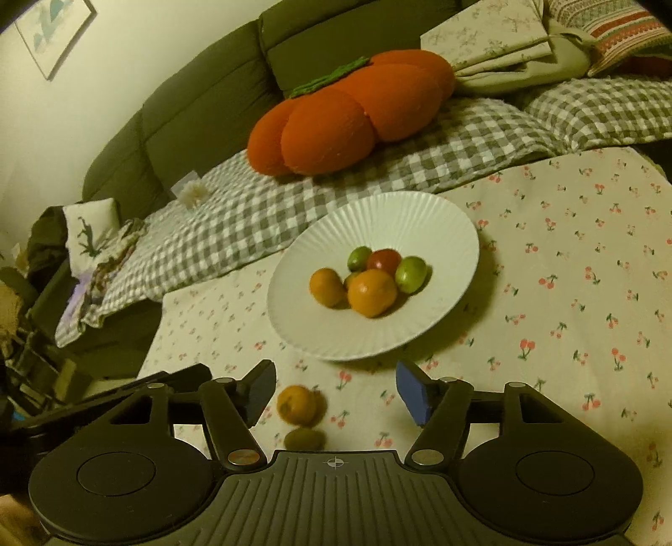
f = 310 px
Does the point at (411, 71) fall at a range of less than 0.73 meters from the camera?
Yes

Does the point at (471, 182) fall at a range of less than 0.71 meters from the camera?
Yes

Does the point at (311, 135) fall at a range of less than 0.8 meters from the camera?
Yes

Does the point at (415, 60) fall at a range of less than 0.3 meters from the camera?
No

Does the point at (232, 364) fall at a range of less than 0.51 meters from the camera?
Yes

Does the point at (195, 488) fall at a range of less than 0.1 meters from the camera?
Yes

